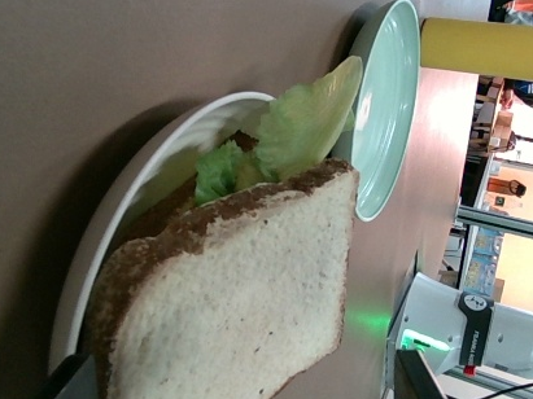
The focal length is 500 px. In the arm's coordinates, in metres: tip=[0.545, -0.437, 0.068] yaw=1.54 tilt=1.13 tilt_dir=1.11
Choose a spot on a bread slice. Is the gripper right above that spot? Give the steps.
Bread slice: pixel (208, 311)
Spot straight below the gripper: (169, 328)
Offset right in the image: about 0.016 m
Offset up in the image: about -0.005 m, ignoring height (the point only appears above the landing spot because of the viewpoint)
Image right, in the arm's axes = (cos(yaw), sin(yaw)) = (cos(1.54), sin(1.54)) = (0.031, 1.000)
Image up, in the arm's axes = (-sin(yaw), cos(yaw)) = (-1.000, 0.031)
Move = offset right * image right + offset up * image up = 0.016 * (0.031, 1.000) + (-0.005) * (-1.000, 0.031) = (0.005, 0.016) m
New position = tip + move = (0.545, -0.437) + (0.005, 0.016) = (0.550, -0.421) m
Length of the move = sqrt(0.005^2 + 0.016^2) = 0.017 m
Lined up (within 0.02 m)? 0.017 < 0.02, so yes
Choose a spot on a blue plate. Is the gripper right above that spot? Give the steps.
Blue plate: pixel (363, 143)
Spot straight below the gripper: (169, 328)
Offset right in the image: about 0.327 m
Offset up in the image: about -0.066 m, ignoring height (the point only appears above the landing spot because of the viewpoint)
Image right, in the arm's axes = (cos(yaw), sin(yaw)) = (cos(1.54), sin(1.54)) = (0.031, 1.000)
Image up, in the arm's axes = (-sin(yaw), cos(yaw)) = (-1.000, 0.031)
Move = offset right * image right + offset up * image up = 0.327 * (0.031, 1.000) + (-0.066) * (-1.000, 0.031) = (0.076, 0.325) m
New position = tip + move = (0.545, -0.437) + (0.076, 0.325) = (0.621, -0.112) m
Length of the move = sqrt(0.076^2 + 0.325^2) = 0.334 m
Lined up (within 0.02 m)? 0.334 >= 0.02, so no
